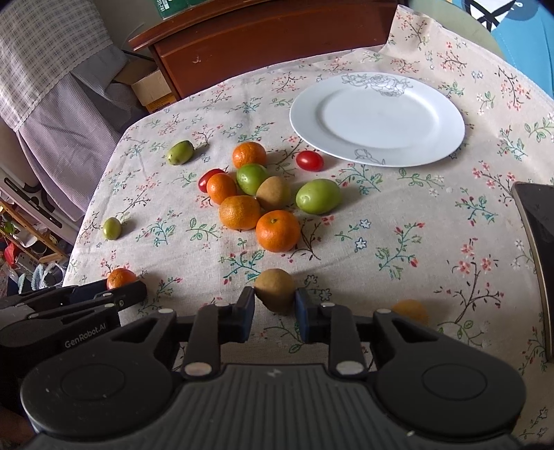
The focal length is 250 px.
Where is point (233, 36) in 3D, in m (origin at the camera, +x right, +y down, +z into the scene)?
(-0.066, -0.321, 0.331)

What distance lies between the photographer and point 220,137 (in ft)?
1.003

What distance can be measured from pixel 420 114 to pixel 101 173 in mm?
699

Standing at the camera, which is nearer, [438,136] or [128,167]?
[438,136]

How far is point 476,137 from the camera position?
0.206 metres

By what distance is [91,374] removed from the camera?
0.145 feet

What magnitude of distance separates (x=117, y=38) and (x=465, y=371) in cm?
100.4

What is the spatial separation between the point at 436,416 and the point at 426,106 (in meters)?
0.322

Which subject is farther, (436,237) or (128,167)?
(128,167)

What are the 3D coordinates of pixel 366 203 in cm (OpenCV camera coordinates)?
(7.6, -2.3, 20.0)

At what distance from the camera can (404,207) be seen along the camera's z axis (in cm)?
18.9

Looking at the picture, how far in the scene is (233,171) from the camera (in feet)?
0.857

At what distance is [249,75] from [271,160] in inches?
9.08

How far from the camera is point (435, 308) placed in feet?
0.458

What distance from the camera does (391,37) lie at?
31.1cm

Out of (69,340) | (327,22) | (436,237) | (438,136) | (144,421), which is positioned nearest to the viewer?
(144,421)

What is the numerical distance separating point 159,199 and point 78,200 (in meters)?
0.475

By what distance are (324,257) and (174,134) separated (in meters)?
0.311

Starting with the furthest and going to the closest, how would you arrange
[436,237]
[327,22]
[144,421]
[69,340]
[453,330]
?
[327,22] → [436,237] → [453,330] → [69,340] → [144,421]

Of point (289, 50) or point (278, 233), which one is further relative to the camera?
point (289, 50)

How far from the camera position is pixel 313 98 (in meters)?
0.290

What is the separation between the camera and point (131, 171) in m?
0.336

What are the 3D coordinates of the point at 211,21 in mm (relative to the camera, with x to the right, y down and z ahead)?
(-99, -337, 300)
